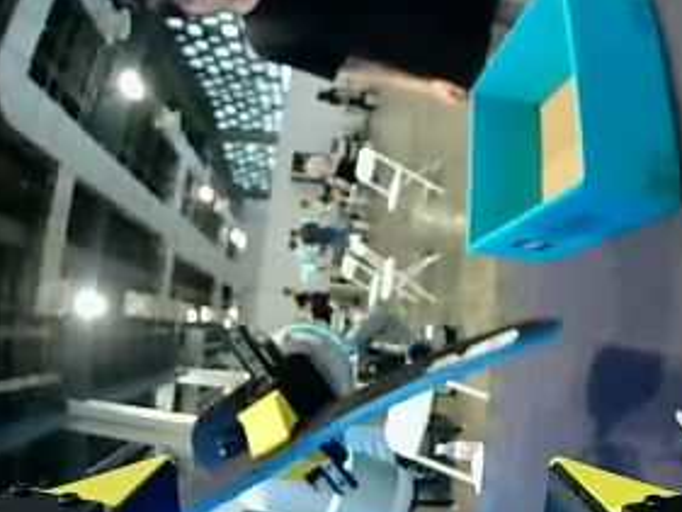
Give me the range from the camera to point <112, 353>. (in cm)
Roughly 714.1cm
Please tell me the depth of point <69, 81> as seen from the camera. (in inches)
Roughly 221.5in
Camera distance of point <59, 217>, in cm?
Roughly 591.7cm
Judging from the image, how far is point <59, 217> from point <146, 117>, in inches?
Roughly 92.4in
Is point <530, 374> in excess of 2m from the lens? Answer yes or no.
No
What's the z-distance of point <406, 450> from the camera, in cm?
Roughly 194.8cm
